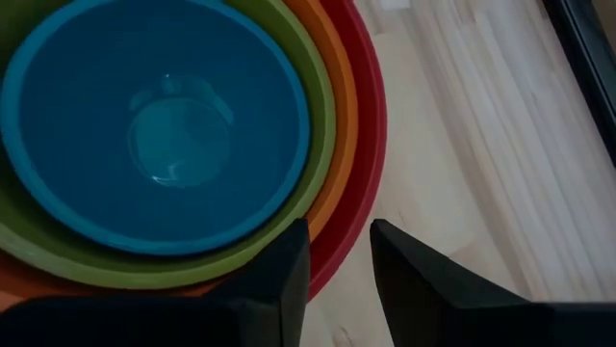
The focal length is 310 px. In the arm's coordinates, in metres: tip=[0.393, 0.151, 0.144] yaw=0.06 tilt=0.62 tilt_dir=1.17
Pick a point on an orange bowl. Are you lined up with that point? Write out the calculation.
Orange bowl: at (339, 107)
Where the gripper would land if it went straight down: (264, 231)
Error right in the picture ≈ 0.030 m
Error up in the picture ≈ 0.074 m
Picture right, in the arm's axes = (cos(yaw), sin(yaw)) = (cos(0.06), sin(0.06)) = (0.998, 0.060)
Picture up, in the arm's axes = (-sin(yaw), cos(yaw)) = (-0.060, 0.998)
Move = error right × picture right + error up × picture up = 0.030 × (0.998, 0.060) + 0.074 × (-0.060, 0.998) = (0.025, 0.076) m
New position = tip + move = (0.393, 0.151) + (0.025, 0.076) = (0.418, 0.227) m
Length of the move = √(0.025² + 0.076²) = 0.080 m
Lined up (within 0.02 m)? 0.080 ≥ 0.02, so no
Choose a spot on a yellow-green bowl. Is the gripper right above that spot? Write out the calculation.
Yellow-green bowl: at (313, 194)
Where the gripper would land if it went straight down: (264, 231)
Error right in the picture ≈ 0.013 m
Error up in the picture ≈ 0.020 m
Picture right, in the arm's axes = (cos(yaw), sin(yaw)) = (cos(0.06), sin(0.06)) = (0.998, 0.060)
Picture up, in the arm's axes = (-sin(yaw), cos(yaw)) = (-0.060, 0.998)
Move = error right × picture right + error up × picture up = 0.013 × (0.998, 0.060) + 0.020 × (-0.060, 0.998) = (0.012, 0.021) m
New position = tip + move = (0.393, 0.151) + (0.012, 0.021) = (0.405, 0.172) m
Length of the move = √(0.012² + 0.021²) = 0.024 m
Lined up (within 0.02 m)? 0.024 ≥ 0.02, so no
